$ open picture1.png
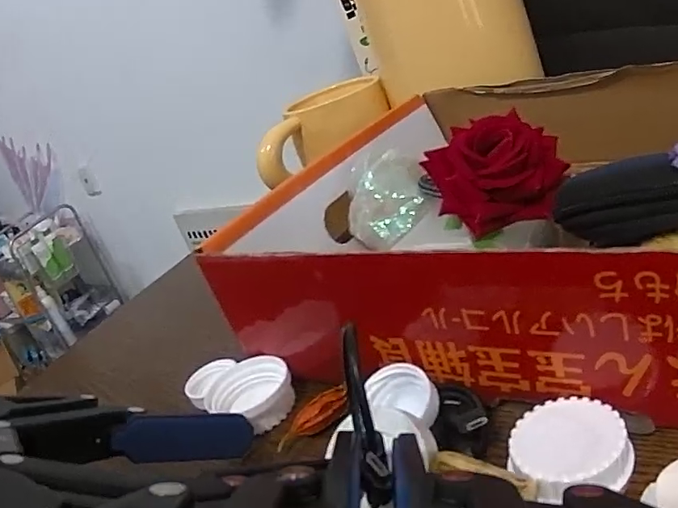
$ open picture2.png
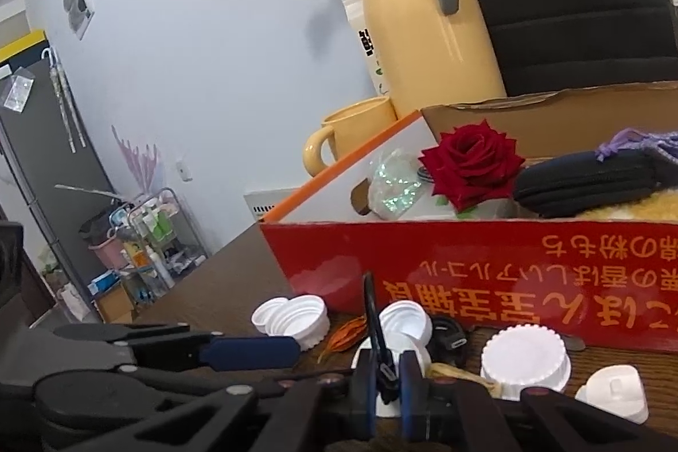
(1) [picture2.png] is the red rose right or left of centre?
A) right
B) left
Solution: A)
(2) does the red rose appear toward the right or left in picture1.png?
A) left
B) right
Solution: B)
